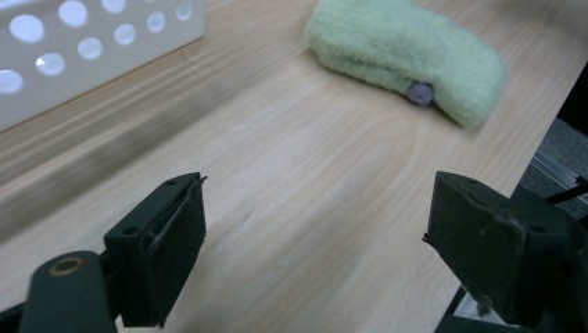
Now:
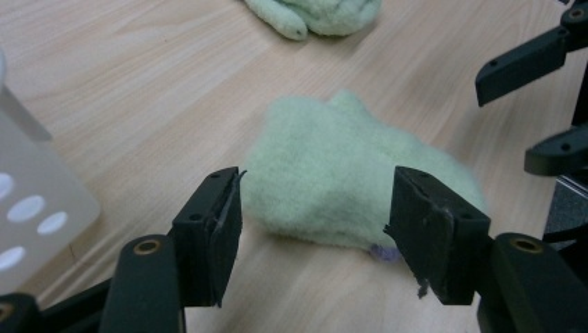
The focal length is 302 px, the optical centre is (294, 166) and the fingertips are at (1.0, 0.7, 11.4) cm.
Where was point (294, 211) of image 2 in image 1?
[355, 38]
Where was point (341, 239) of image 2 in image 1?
[387, 75]
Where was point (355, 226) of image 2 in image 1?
[400, 60]
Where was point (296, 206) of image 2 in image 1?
[356, 34]
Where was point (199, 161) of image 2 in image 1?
[273, 22]
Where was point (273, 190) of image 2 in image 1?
[340, 23]
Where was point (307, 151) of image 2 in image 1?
[366, 3]
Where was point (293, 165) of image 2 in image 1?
[356, 8]
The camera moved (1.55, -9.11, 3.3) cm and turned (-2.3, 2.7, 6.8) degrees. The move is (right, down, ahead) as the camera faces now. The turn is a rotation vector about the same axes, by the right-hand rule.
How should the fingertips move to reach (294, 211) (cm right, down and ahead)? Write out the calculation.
Same point in image 1: (355, 38)
Lens distortion: small
Without the rotation = (355, 38) rotated by (2.3, -2.7, -6.8) degrees = (325, 19)
Parallax in y = 19 − 211 = -192 px
Pixels from centre = 19 − 166 = -147 px
Depth = (focal length × move down − pixels from centre × move ahead) ÷ parallax = (302 × (-9.11) − (-147) × 3.3) ÷ (-192) = (-2751.22 − (-485.1)) ÷ (-192) = -2266.12 ÷ (-192) = 11.8 cm
Right of the camera = (x − centre x) × depth ÷ focal length = (294 − 294) × 11.8 ÷ 302 = 0.0 cm
Down from the camera = (y − centre y) × depth ÷ focal length = (211 − 166) × 11.8 ÷ 302 = 1.8 cm
Offset = (right, down, depth) − fingertips = (0.0, 1.8, 11.8) − (1.0, 0.7, 11.4) = (-1.0, 1.1, 0.4) cm
Between the fingers? maybe
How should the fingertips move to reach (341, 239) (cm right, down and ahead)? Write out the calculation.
Same point in image 1: (387, 75)
Lens distortion: small
Without the rotation = (387, 75) rotated by (2.3, -2.7, -6.8) degrees = (361, 53)
Parallax in y = 53 − 239 = -186 px
Pixels from centre = 53 − 166 = -113 px
Depth = (focal length × move down − pixels from centre × move ahead) ÷ parallax = (302 × (-9.11) − (-113) × 3.3) ÷ (-186) = (-2751.22 − (-372.9)) ÷ (-186) = -2378.32 ÷ (-186) = 12.8 cm
Right of the camera = (x − centre x) × depth ÷ focal length = (341 − 294) × 12.8 ÷ 302 = 2.0 cm
Down from the camera = (y − centre y) × depth ÷ focal length = (239 − 166) × 12.8 ÷ 302 = 3.1 cm
Offset = (right, down, depth) − fingertips = (2.0, 3.1, 12.8) − (1.0, 0.7, 11.4) = (1.0, 2.4, 1.4) cm
Between the fingers? no
